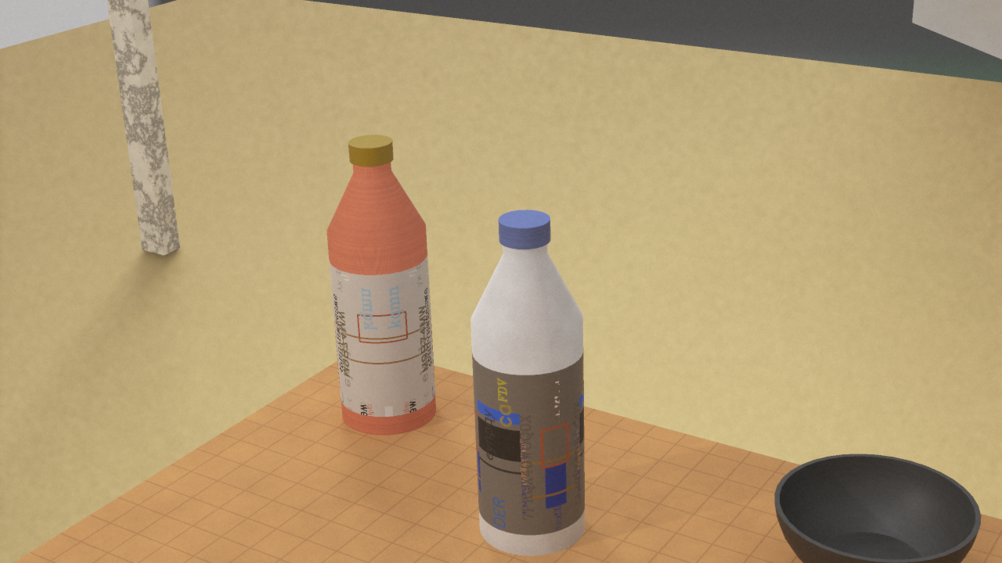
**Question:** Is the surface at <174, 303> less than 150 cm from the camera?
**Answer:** No

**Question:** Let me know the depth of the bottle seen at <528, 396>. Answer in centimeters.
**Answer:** Around 82.5 cm.

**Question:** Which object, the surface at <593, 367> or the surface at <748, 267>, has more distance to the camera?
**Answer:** Farther: the surface at <748, 267>

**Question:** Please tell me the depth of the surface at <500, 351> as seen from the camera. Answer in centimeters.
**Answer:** About 81.8 cm.

